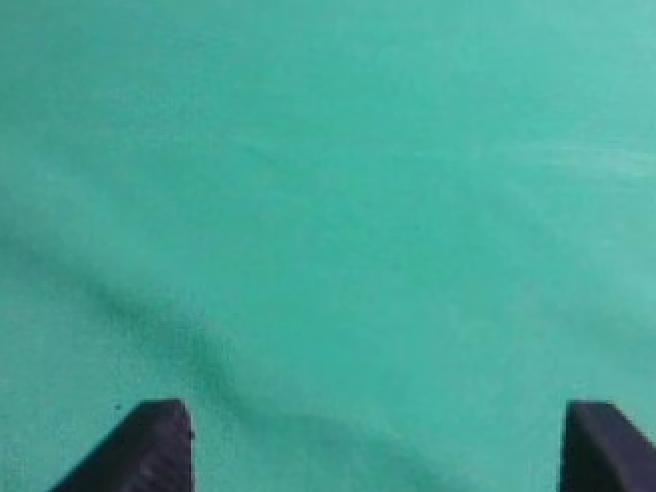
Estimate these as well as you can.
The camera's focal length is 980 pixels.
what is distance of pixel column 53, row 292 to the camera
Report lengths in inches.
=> 11.2 inches
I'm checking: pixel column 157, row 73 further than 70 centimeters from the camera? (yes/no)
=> No
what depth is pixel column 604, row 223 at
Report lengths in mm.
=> 318 millimeters
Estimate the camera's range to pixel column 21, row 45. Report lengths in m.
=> 0.380 meters
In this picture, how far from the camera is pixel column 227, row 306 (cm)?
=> 28.3 centimeters
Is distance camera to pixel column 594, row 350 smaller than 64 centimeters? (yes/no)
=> Yes
